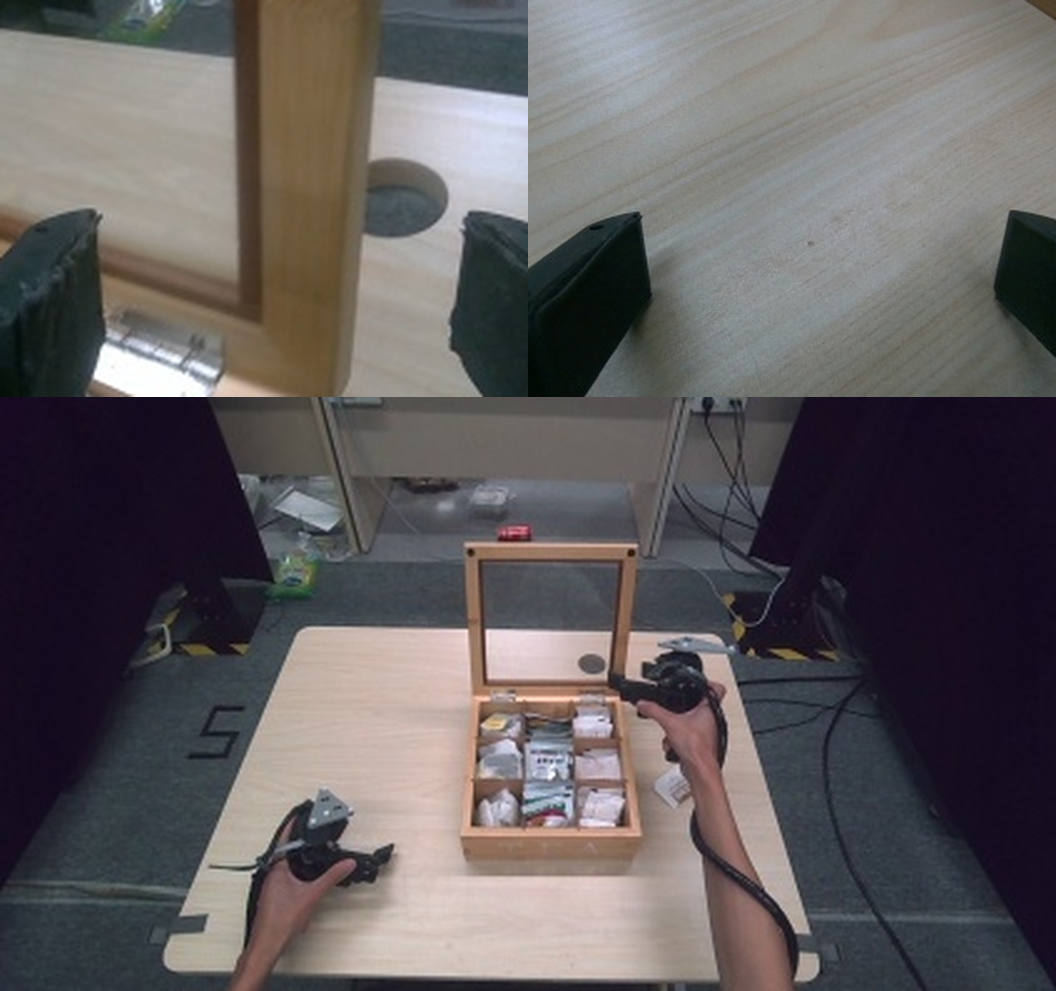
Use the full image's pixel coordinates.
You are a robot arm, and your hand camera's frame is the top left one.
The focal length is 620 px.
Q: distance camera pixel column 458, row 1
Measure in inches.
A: Approximately 60.4 in
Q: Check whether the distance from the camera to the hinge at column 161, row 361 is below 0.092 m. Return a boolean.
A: False
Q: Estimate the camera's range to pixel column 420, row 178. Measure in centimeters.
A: Approximately 29.6 cm
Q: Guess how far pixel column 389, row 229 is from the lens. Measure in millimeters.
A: Approximately 281 mm
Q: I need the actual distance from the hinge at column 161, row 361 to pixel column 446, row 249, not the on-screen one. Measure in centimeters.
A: Approximately 14.6 cm
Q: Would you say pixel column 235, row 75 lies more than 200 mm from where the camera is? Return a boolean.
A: False
